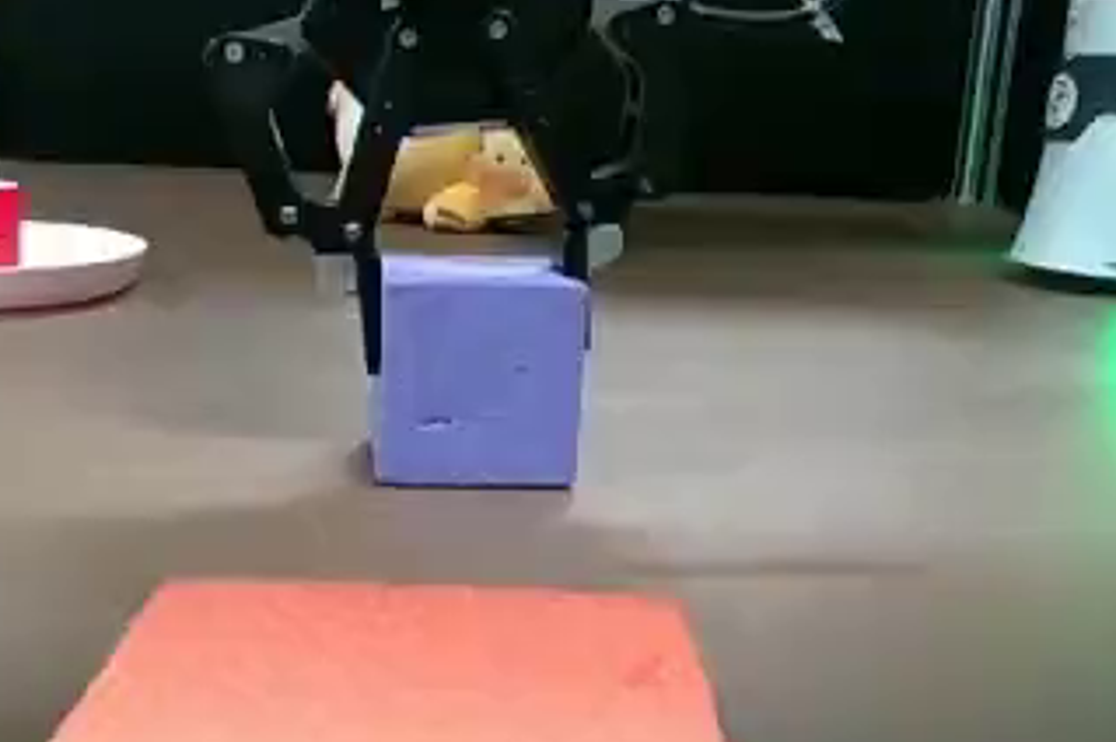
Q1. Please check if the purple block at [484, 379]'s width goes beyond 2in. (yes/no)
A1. yes

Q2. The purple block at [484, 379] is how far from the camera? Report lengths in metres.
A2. Maybe 0.394m.

